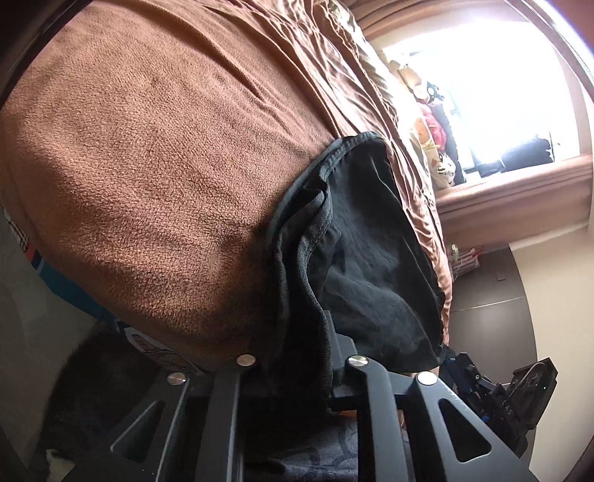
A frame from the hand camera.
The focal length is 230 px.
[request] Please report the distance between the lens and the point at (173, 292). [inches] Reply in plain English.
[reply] The camera sees the point at (173, 292) at a depth of 3.3 inches.
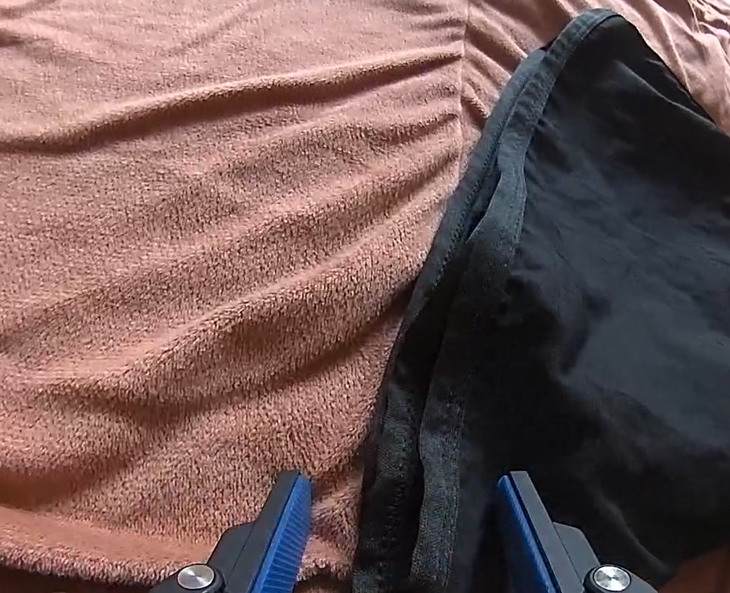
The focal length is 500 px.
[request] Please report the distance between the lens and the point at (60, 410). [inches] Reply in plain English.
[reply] The camera sees the point at (60, 410) at a depth of 3.9 inches.
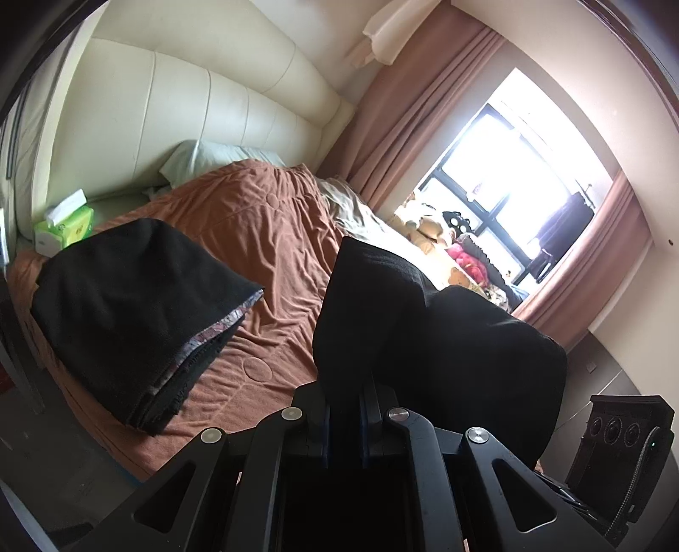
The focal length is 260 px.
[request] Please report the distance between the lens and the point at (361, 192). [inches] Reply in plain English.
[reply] The camera sees the point at (361, 192) at a depth of 63.0 inches.
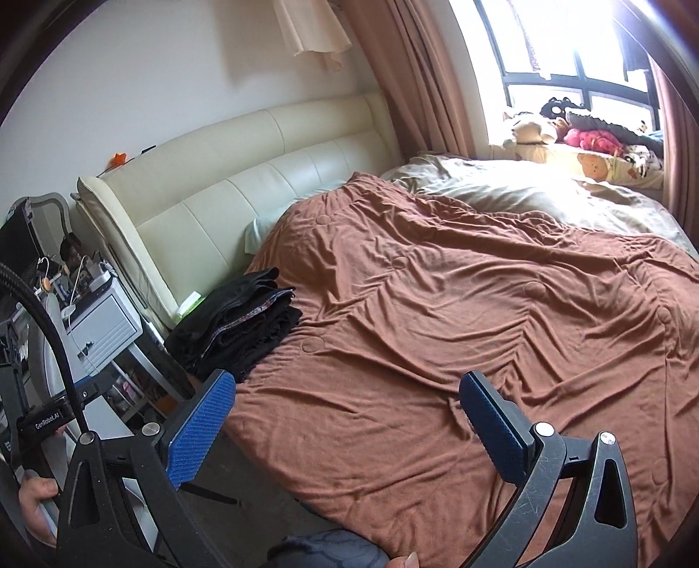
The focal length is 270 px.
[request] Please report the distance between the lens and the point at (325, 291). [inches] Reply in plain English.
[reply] The camera sees the point at (325, 291) at a depth of 26.2 inches.
